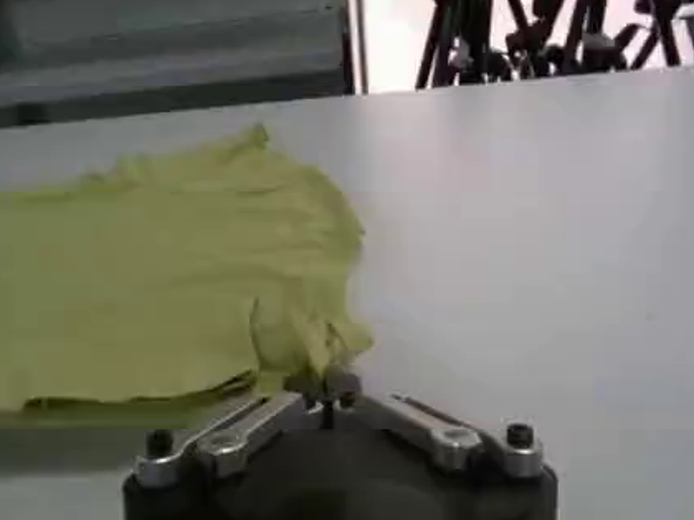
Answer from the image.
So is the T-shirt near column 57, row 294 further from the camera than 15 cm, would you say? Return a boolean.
true
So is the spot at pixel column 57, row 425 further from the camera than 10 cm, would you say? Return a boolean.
true
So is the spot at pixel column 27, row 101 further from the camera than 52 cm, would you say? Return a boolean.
true
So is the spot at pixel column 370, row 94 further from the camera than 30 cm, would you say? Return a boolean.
true
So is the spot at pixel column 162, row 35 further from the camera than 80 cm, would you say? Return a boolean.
true
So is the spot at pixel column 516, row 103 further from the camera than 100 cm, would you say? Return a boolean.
false
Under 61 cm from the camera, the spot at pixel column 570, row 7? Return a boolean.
false
